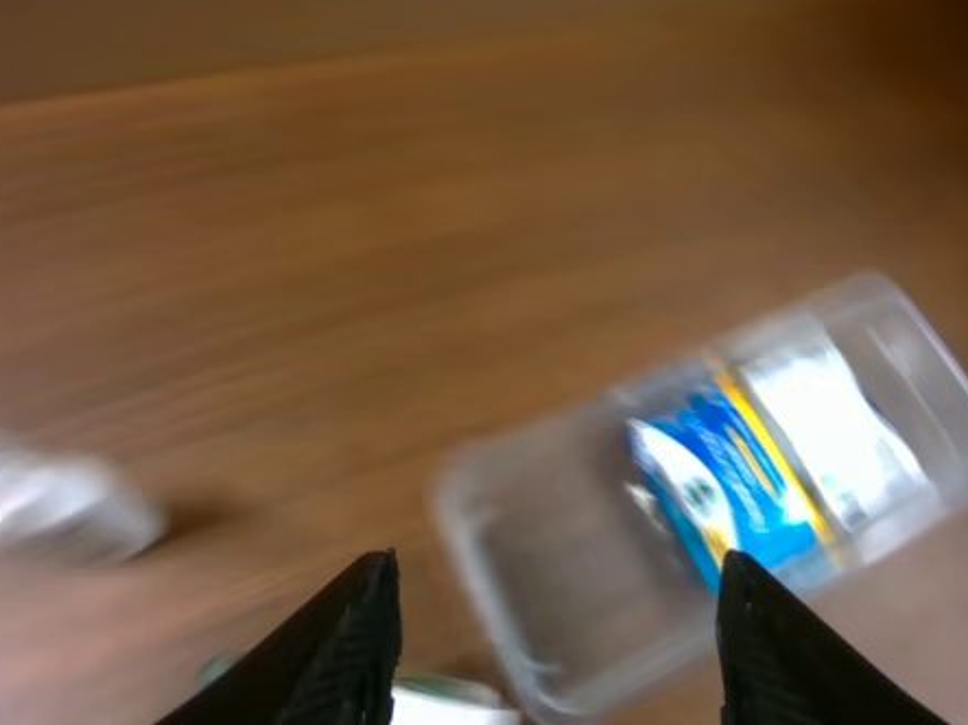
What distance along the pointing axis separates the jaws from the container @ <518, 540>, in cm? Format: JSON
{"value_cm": 25.6}

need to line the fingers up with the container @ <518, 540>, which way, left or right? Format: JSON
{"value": "left"}

